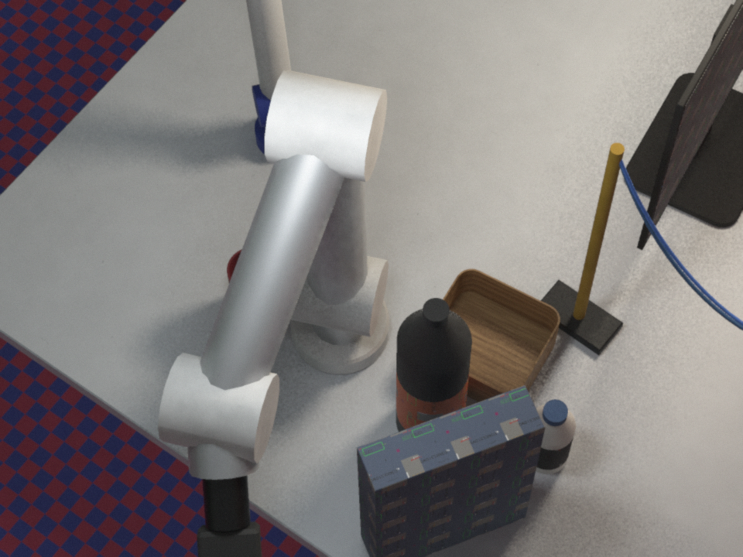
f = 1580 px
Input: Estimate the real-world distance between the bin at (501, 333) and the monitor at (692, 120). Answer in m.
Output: approx. 0.40m
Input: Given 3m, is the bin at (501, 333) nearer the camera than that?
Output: yep
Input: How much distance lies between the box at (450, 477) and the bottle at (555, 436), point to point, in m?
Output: approx. 0.22m
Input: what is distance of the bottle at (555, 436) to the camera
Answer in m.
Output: approx. 1.92m
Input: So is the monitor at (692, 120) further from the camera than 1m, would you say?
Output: yep
